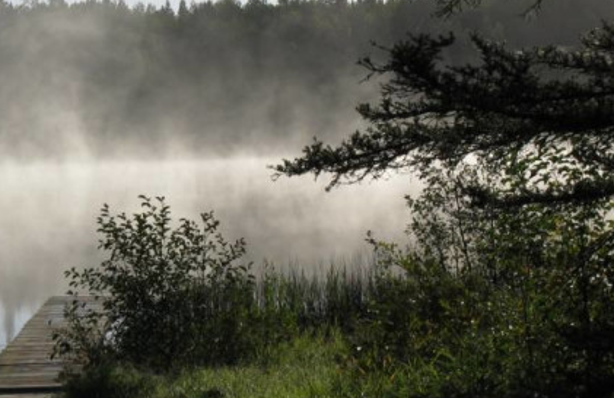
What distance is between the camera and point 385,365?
6.83 meters

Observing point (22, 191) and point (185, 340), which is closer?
point (185, 340)

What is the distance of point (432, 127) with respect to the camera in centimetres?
503

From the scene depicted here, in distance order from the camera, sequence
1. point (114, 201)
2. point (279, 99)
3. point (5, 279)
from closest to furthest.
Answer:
point (5, 279), point (114, 201), point (279, 99)

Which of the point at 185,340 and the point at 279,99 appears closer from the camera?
the point at 185,340

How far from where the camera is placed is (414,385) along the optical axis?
243 inches

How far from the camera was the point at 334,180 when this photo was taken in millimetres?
4960

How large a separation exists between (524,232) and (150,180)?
3814 cm

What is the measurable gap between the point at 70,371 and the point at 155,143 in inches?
2447

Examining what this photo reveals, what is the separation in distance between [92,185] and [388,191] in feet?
51.5

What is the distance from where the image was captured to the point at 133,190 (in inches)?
1525

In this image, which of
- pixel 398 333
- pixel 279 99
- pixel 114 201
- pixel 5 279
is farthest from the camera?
pixel 279 99

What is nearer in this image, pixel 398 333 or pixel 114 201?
pixel 398 333

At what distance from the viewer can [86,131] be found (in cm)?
7604

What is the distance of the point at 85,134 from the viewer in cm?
7548

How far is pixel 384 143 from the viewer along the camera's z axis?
506 cm

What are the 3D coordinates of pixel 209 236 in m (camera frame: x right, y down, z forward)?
(-2.32, 0.90, 23.38)

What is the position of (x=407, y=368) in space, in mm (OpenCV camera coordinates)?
(662, 1125, 6707)

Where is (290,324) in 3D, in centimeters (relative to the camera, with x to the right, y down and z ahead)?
(-17, 128, 1019)

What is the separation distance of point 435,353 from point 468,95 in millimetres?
2921

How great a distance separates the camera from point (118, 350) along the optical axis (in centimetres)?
966

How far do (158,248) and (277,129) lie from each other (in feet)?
199

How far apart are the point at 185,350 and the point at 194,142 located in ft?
200
